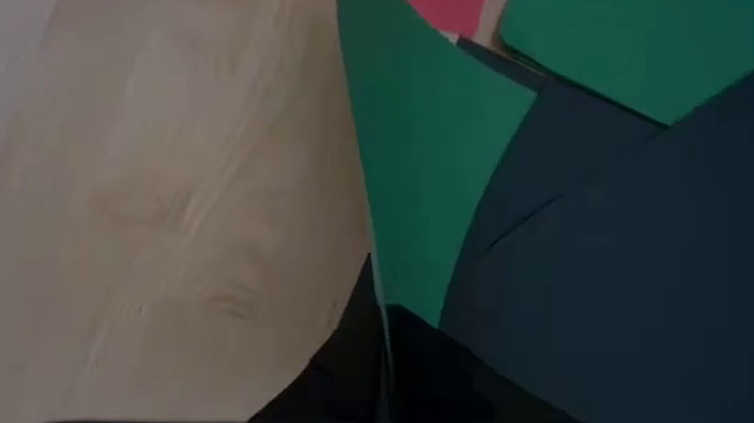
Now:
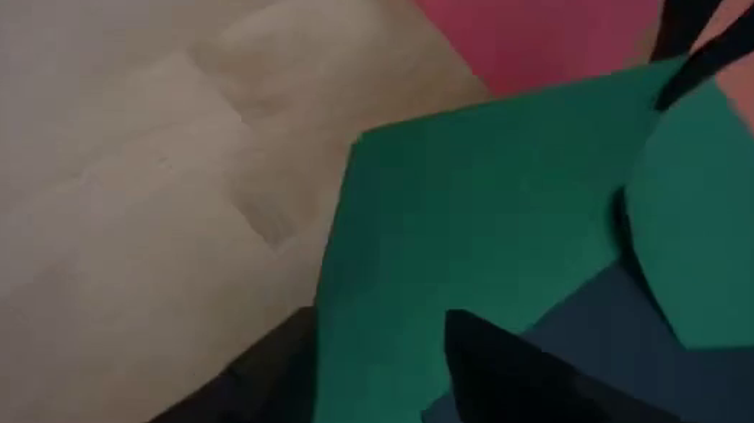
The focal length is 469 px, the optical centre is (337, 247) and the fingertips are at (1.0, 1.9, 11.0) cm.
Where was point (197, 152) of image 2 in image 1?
[153, 285]
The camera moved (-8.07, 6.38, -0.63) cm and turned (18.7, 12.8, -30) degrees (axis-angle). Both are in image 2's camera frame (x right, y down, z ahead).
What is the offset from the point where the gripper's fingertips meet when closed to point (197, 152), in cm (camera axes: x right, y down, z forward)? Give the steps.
Same point in image 1: (153, 285)
Lens distortion: small
With the camera's turn undone = (153, 285) rotated by (-18.7, -12.8, 30) degrees = (-28, 307)
Shift in x = -28 - 197 = -225 px
Pixels from centre = -28 - 337 = -365 px
Depth = (focal length · move right - pixels from centre · move ahead) / shift = (469 · (-8.07) - (-365) · (-0.63)) / (-225) = (-3784.83 - 229.95) / (-225) = -4014.78 / (-225) = 17.8 cm
Right of the camera = (x - centre x) · depth / focal length = (197 - 337) · 17.8 / 469 = -5.3 cm
Down from the camera = (y - centre y) · depth / focal length = (152 - 247) · 17.8 / 469 = -3.6 cm
Offset = (right, down, depth) - fingertips = (-5.3, -3.6, 17.8) - (1.0, 1.9, 11.0) = (-6.3, -5.5, 6.8) cm
Between the fingers? no
